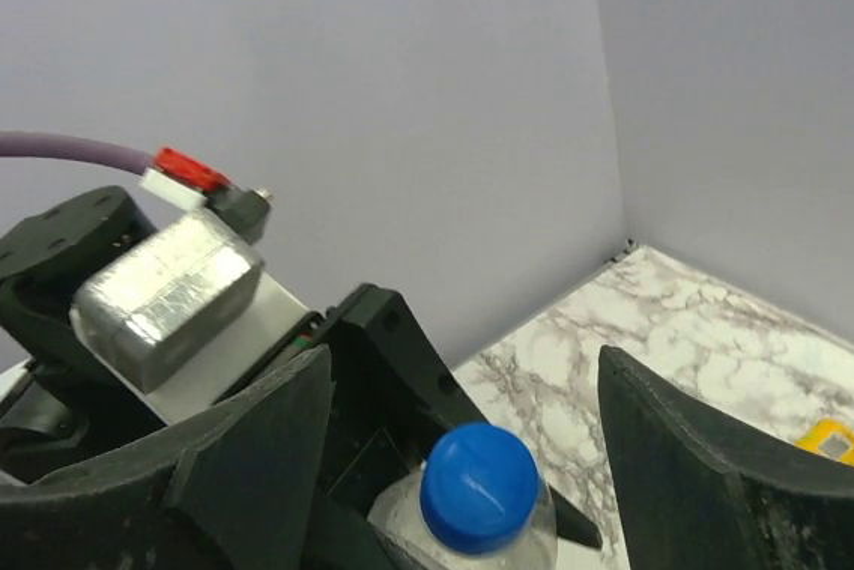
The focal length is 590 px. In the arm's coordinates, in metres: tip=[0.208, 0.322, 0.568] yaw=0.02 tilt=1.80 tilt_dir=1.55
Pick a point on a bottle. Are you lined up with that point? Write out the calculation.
Bottle: pixel (472, 515)
Going straight down, the gripper lands at: (518, 533)
Error right in the image: about -0.003 m
Error up in the image: about -0.027 m (measured in the arm's xy plane; from this camera angle, the point appears above the landing spot)
Image right, in the arm's axes = (cos(yaw), sin(yaw)) = (cos(0.02), sin(0.02)) = (1.000, 0.020)
Image up, in the arm's axes = (-sin(yaw), cos(yaw)) = (-0.020, 1.000)
Move = error right * image right + error up * image up = -0.003 * (1.000, 0.020) + (-0.027) * (-0.020, 1.000) = (-0.002, -0.027) m
Goal = tip + move = (0.208, 0.322) + (-0.002, -0.027) = (0.206, 0.295) m
Length of the move = sqrt((-0.002)^2 + (-0.027)^2) = 0.027 m
Lined up (within 0.02 m)? 0.027 >= 0.02, so no
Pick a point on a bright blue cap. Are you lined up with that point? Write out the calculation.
Bright blue cap: pixel (478, 485)
Going straight down, the gripper lands at: (518, 533)
Error right in the image: about 0.000 m
Error up in the image: about -0.021 m (measured in the arm's xy plane; from this camera angle, the point appears above the landing spot)
Image right, in the arm's axes = (cos(yaw), sin(yaw)) = (cos(0.02), sin(0.02)) = (1.000, 0.020)
Image up, in the arm's axes = (-sin(yaw), cos(yaw)) = (-0.020, 1.000)
Move = error right * image right + error up * image up = 0.000 * (1.000, 0.020) + (-0.021) * (-0.020, 1.000) = (0.000, -0.021) m
Goal = tip + move = (0.208, 0.322) + (0.000, -0.021) = (0.208, 0.301) m
Length of the move = sqrt(0.000^2 + (-0.021)^2) = 0.021 m
Lined up (within 0.02 m)? 0.021 >= 0.02, so no
